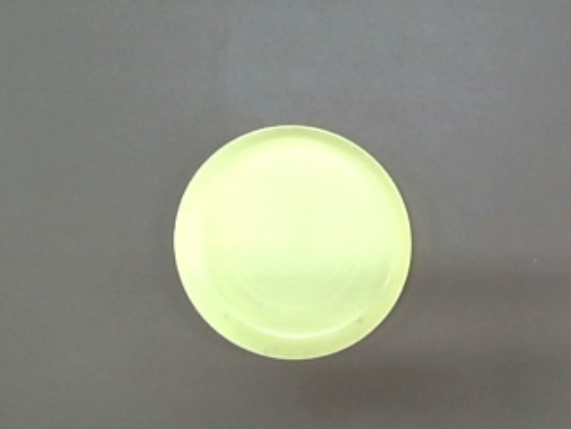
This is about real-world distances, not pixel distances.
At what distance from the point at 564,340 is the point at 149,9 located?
1.388 feet

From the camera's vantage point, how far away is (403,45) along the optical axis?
0.538 meters

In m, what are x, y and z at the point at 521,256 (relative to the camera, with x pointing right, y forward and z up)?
(0.191, 0.539, -0.034)

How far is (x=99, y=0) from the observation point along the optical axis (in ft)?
1.861

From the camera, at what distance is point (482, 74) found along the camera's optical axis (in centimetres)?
53.1

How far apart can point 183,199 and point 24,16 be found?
187 millimetres

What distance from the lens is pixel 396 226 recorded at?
547 millimetres

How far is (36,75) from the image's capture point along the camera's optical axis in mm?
580

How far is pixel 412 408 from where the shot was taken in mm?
563

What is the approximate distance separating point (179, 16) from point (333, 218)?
197 mm

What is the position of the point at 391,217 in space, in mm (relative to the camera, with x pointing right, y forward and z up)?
(85, 548, -2)

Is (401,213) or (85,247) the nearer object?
(401,213)

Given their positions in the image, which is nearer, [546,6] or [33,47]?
[546,6]

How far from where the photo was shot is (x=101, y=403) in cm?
59.8

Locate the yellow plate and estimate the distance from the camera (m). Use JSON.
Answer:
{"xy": [292, 242], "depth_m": 0.563}

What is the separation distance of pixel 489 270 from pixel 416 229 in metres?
0.069

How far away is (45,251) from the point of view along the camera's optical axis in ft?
1.944
